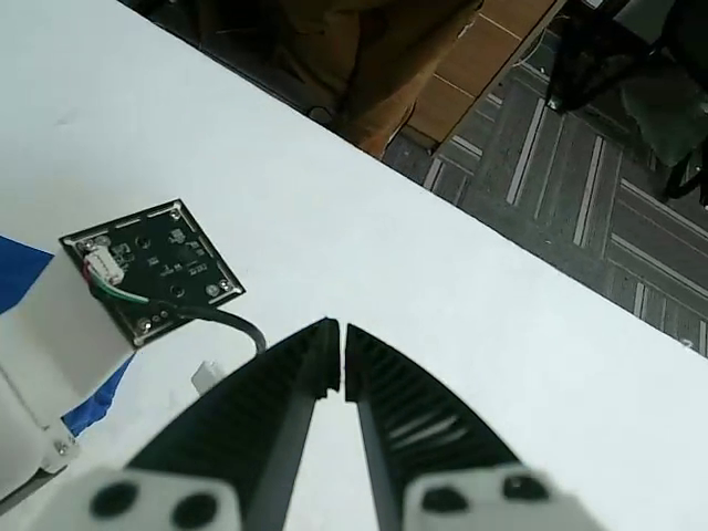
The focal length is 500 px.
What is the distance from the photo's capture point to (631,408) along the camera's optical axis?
1.322 ft

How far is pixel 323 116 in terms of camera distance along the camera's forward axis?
1134 millimetres

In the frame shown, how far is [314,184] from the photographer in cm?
38.9

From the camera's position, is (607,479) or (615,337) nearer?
(607,479)

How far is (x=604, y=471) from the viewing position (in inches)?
14.70

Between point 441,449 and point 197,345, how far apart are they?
26.0 cm

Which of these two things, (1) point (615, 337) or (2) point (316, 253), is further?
(1) point (615, 337)

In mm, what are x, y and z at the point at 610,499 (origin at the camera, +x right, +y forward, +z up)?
(179, 367, -171)

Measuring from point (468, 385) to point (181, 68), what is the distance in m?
0.33

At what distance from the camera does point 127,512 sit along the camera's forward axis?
0.07 meters

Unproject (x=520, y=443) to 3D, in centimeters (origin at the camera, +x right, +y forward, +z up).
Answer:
(11.1, 36.2, -12.8)

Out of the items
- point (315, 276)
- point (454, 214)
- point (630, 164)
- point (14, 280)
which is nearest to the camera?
point (14, 280)

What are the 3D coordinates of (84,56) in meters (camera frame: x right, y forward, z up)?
(-0.208, 0.369, 0.154)

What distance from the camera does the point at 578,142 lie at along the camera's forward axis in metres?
1.52

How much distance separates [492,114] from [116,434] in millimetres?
1366

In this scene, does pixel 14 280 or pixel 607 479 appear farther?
pixel 607 479

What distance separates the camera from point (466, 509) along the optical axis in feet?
0.23

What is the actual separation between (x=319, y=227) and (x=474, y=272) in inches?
5.17

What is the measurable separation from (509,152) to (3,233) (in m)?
1.29

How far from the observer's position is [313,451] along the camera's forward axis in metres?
0.31

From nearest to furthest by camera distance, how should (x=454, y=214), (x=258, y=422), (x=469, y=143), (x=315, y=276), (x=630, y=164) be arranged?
(x=258, y=422), (x=315, y=276), (x=454, y=214), (x=469, y=143), (x=630, y=164)

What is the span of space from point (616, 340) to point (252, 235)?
1.027ft

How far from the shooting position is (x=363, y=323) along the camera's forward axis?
0.36m
